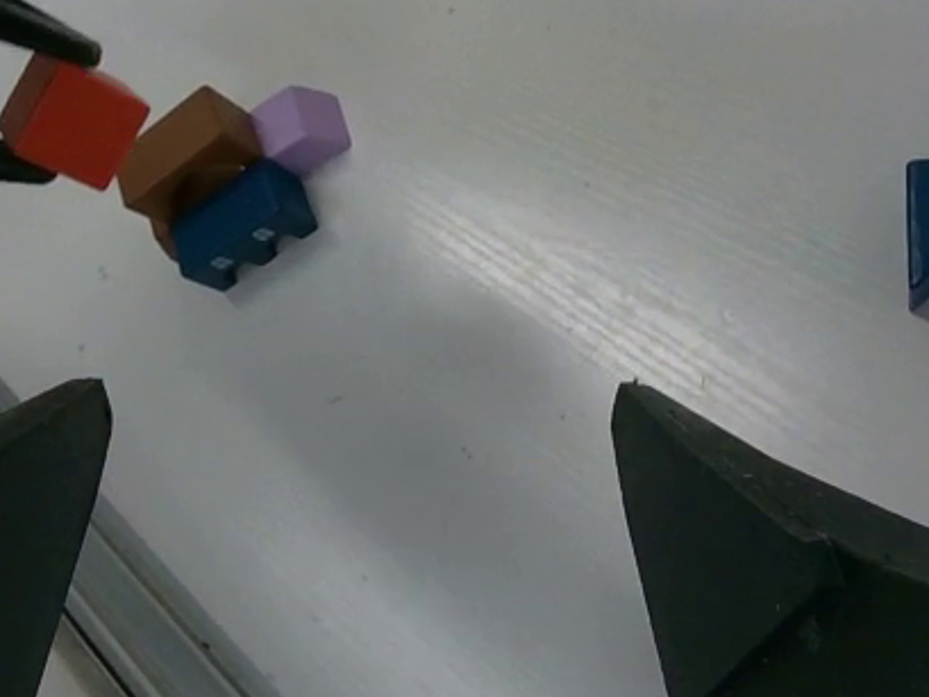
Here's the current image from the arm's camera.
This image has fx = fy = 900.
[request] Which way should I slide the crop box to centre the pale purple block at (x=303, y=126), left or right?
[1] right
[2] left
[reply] [2] left
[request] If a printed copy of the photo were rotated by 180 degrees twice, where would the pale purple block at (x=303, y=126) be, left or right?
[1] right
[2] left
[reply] [2] left
